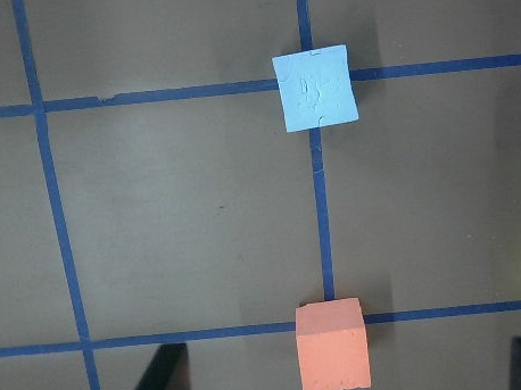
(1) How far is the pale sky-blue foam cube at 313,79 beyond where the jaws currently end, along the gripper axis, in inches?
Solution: Approximately 10.4 in
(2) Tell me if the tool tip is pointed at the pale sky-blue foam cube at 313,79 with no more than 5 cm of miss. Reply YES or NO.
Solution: NO
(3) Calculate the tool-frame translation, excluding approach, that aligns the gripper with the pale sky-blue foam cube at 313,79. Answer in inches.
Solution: Left: 0.3 in; up: 3.7 in
